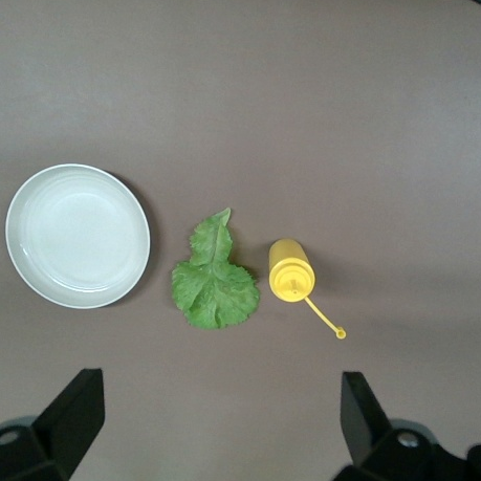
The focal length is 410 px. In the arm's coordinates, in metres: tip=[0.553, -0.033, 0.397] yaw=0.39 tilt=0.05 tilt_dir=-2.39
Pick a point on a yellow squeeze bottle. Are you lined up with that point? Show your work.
Yellow squeeze bottle: at (290, 272)
Where the gripper would land: (255, 237)
Error right in the picture ~ 0.040 m
Error up in the picture ~ -0.015 m
Picture right, in the arm's axes = (cos(yaw), sin(yaw)) = (cos(0.39), sin(0.39)) = (0.925, 0.380)
Picture up, in the arm's axes = (-sin(yaw), cos(yaw)) = (-0.380, 0.925)
Move = error right * picture right + error up * picture up = 0.040 * (0.925, 0.380) + (-0.015) * (-0.380, 0.925) = (0.043, 0.001) m
Target = tip + move = (0.553, -0.033) + (0.043, 0.001) = (0.596, -0.032) m
Length of the move = sqrt(0.043**2 + 0.001**2) = 0.043 m
Lined up (within 0.02 m)? 0.043 >= 0.02, so no
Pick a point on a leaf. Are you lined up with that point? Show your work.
Leaf: at (214, 291)
Where the gripper would land: (255, 237)
Error right in the picture ~ -0.058 m
Error up in the picture ~ -0.073 m
Picture right, in the arm's axes = (cos(yaw), sin(yaw)) = (cos(0.39), sin(0.39)) = (0.925, 0.380)
Picture up, in the arm's axes = (-sin(yaw), cos(yaw)) = (-0.380, 0.925)
Move = error right * picture right + error up * picture up = -0.058 * (0.925, 0.380) + (-0.073) * (-0.380, 0.925) = (-0.026, -0.090) m
Target = tip + move = (0.553, -0.033) + (-0.026, -0.090) = (0.527, -0.123) m
Length of the move = sqrt((-0.026)**2 + (-0.090)**2) = 0.094 m
Lined up (within 0.02 m)? 0.094 >= 0.02, so no
